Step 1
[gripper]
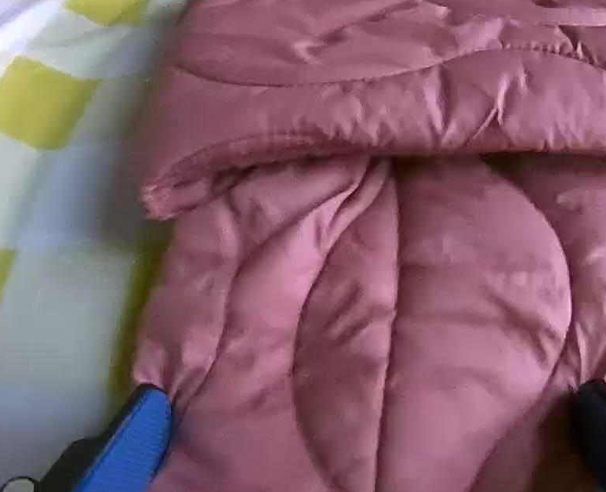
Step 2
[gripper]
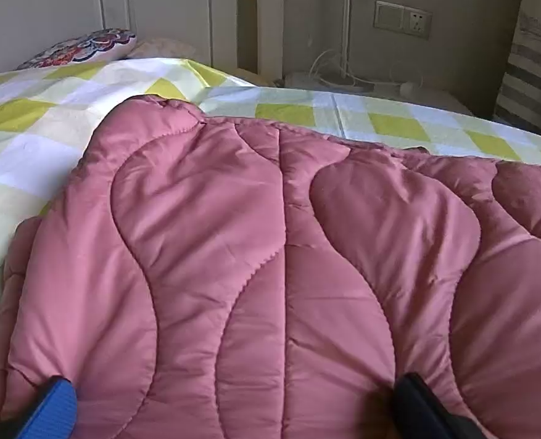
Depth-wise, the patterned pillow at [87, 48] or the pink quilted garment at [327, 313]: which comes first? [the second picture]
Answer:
The pink quilted garment, it seems.
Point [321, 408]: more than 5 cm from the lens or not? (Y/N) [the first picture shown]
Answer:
Y
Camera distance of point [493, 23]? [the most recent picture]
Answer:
97.2 cm, roughly.
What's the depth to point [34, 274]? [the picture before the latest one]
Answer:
Close to 16.3 cm.
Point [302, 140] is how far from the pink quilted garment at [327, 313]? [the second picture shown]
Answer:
That's roughly 10.3 cm.
